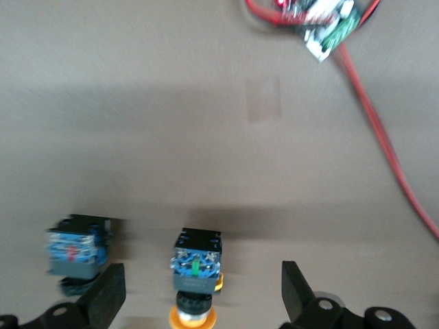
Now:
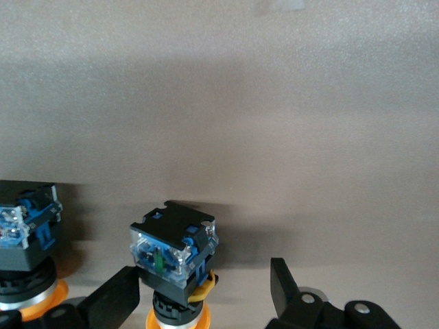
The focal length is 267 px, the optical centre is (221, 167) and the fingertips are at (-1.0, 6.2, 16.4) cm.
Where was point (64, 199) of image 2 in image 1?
[114, 229]
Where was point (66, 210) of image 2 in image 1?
[115, 236]
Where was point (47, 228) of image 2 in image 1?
[103, 249]
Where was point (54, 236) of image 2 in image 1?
[107, 255]
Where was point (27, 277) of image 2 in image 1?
[87, 284]
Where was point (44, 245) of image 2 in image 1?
[100, 261]
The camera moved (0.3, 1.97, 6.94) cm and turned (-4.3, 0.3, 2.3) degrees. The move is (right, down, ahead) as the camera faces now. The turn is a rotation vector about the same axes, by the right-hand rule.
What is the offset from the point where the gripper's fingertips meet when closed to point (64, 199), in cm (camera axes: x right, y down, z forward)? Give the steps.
In image 1: (114, 229)
Lens distortion: small
With the camera's turn undone = (114, 229) rotated by (4.3, -0.3, -2.3) degrees = (116, 213)
Disparity in x = 116 - 64 = 52 px
Pixels from centre = 116 - 221 = -105 px
Depth = (focal length * move right - pixels from centre * move ahead) / disparity = (267 * 0.3 - (-105) * 6.94) / 52 = (80.1 - (-728.7)) / 52 = 808.8 / 52 = 15.6 cm
Right of the camera = (x - centre x) * depth / focal length = (64 - 221) * 15.6 / 267 = -9.2 cm
Down from the camera = (y - centre y) * depth / focal length = (199 - 167) * 15.6 / 267 = 1.9 cm
Offset = (right, down, depth) - fingertips = (-9.2, 1.9, 15.6) - (-1.0, 6.2, 16.4) = (-8.2, -4.3, -0.8) cm
Between the fingers? no
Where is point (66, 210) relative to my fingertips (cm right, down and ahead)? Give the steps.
In image 1: (115, 236)
Lens distortion: small
With the camera's turn undone = (115, 236) rotated by (4.3, -0.3, -2.3) degrees = (118, 219)
Disparity in x = 118 - 66 = 52 px
Pixels from centre = 118 - 221 = -103 px
Depth = (focal length * move right - pixels from centre * move ahead) / disparity = (267 * 0.3 - (-103) * 6.94) / 52 = (80.1 - (-714.82)) / 52 = 794.92 / 52 = 15.3 cm
Right of the camera = (x - centre x) * depth / focal length = (66 - 221) * 15.3 / 267 = -8.9 cm
Down from the camera = (y - centre y) * depth / focal length = (210 - 167) * 15.3 / 267 = 2.5 cm
Offset = (right, down, depth) - fingertips = (-8.9, 2.5, 15.3) - (-1.0, 6.2, 16.4) = (-7.9, -3.7, -1.1) cm
Between the fingers? no
